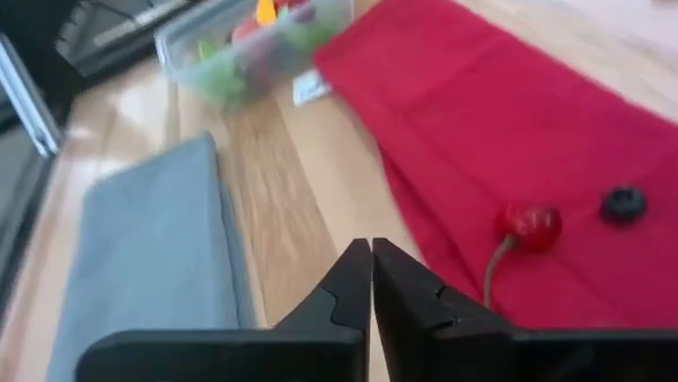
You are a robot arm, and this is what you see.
Operator: please estimate depth for the dark berry located at (622, 203)
(in cm) Return JSON.
Robot: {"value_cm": 15.2}
Operator: please estimate depth for the red cherry located at (530, 223)
(in cm) Return JSON.
Robot: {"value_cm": 15.0}
Operator: please estimate depth for pixel (485, 18)
(in cm) Return JSON.
Robot: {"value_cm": 27.7}
Operator: please estimate depth for pixel (197, 23)
(in cm) Return JSON.
Robot: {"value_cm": 34.6}
